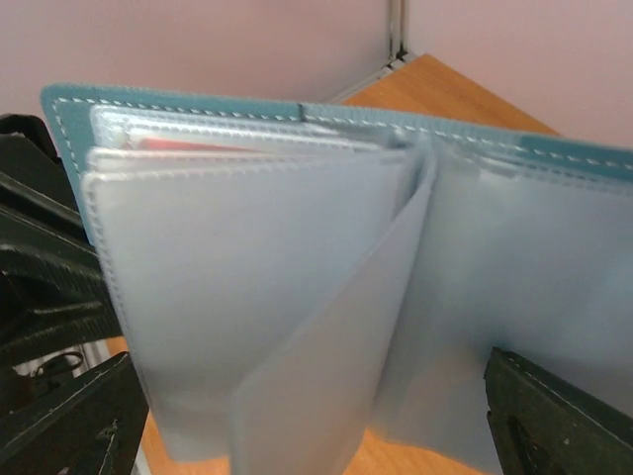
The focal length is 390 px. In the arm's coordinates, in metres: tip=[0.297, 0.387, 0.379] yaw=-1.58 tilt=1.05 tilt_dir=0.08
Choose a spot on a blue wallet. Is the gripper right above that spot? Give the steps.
Blue wallet: at (319, 267)
Going straight down, the gripper lands at: (367, 464)
Error right in the picture ≈ 0.004 m
Error up in the picture ≈ 0.018 m
Picture right, in the arm's axes = (cos(yaw), sin(yaw)) = (cos(-1.58), sin(-1.58)) = (-0.009, -1.000)
Picture up, in the arm's axes = (-sin(yaw), cos(yaw)) = (1.000, -0.009)
Move = error right × picture right + error up × picture up = 0.004 × (-0.009, -1.000) + 0.018 × (1.000, -0.009) = (0.018, -0.004) m
Target = tip + move = (0.297, 0.387) + (0.018, -0.004) = (0.315, 0.383) m
Distance to move = √(0.018² + (-0.004)²) = 0.018 m
Lined up (within 0.02 m)? 0.018 < 0.02, so yes
